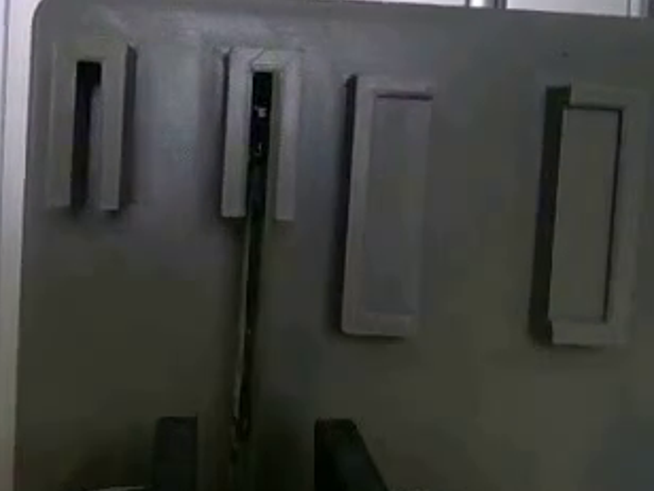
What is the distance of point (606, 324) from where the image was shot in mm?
202

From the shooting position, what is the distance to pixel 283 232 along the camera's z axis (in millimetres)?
195

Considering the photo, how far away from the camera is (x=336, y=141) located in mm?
194

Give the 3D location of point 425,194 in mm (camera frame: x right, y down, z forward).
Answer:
(22, -12, 199)

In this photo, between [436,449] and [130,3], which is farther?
[436,449]

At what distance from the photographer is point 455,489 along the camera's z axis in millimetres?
208

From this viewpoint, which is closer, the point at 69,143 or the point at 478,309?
the point at 69,143

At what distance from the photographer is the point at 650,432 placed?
0.705ft

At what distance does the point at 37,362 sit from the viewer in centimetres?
18.8

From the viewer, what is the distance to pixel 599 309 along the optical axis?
20.2cm

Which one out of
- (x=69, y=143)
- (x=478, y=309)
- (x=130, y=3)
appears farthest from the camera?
(x=478, y=309)

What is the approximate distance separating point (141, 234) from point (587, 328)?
10.3 cm

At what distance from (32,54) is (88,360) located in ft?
0.236

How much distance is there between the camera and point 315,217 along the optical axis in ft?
0.641

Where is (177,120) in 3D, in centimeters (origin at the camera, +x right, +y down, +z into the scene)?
(-3.4, -2.9, 18.8)

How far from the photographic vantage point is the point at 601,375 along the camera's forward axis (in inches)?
8.31

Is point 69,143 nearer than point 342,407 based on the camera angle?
Yes

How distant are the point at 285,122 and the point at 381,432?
0.079 metres

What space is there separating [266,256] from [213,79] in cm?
4.2

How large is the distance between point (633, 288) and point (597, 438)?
0.121 ft

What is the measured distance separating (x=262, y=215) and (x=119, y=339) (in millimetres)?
44

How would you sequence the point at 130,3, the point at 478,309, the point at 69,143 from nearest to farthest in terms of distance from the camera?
1. the point at 69,143
2. the point at 130,3
3. the point at 478,309

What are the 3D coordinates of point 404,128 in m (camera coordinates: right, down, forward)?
(0.017, -0.026, 0.190)
